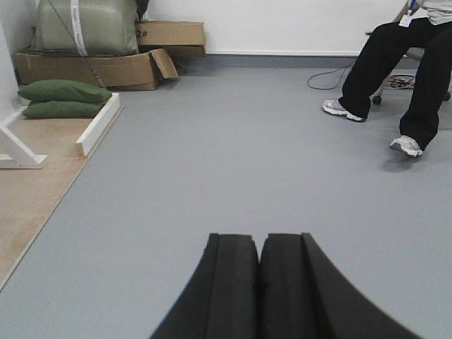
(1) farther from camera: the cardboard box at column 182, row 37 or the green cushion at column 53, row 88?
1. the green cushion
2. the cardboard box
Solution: 2
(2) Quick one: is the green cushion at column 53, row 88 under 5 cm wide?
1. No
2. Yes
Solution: 1
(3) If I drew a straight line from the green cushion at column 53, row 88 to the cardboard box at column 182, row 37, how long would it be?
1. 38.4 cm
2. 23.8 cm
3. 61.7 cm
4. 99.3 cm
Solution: 4
